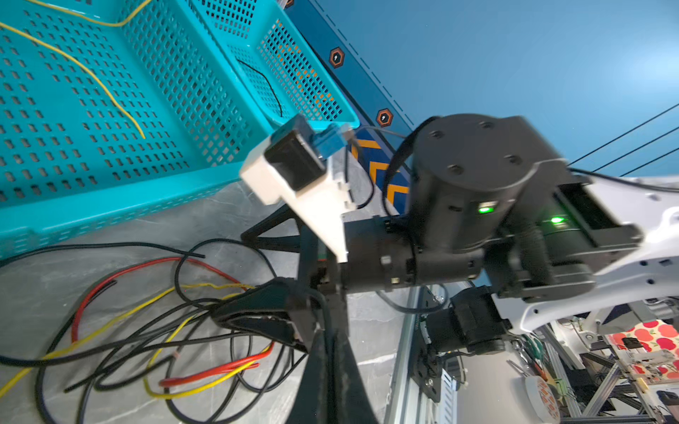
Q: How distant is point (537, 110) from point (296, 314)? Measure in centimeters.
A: 62.4
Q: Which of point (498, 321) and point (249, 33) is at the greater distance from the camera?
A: point (249, 33)
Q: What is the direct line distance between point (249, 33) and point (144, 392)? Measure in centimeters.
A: 61.6
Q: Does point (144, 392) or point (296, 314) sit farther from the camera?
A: point (144, 392)
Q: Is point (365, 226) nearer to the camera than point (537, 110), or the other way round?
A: point (365, 226)
